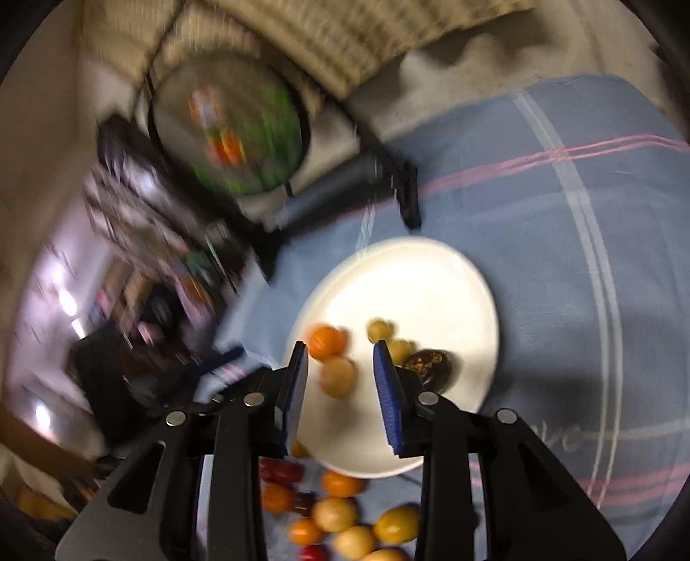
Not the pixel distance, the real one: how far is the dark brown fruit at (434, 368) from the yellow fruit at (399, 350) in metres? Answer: 0.044 m.
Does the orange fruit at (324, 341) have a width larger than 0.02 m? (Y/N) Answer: Y.
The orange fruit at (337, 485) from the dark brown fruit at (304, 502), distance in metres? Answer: 0.067 m.
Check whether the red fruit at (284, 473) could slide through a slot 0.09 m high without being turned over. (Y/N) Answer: Y.
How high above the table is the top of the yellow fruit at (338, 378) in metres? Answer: 0.044 m.
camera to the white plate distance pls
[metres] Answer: 0.259 m.
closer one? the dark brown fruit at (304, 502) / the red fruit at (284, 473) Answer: The dark brown fruit.
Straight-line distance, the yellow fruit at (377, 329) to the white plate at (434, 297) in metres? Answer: 0.067 m.
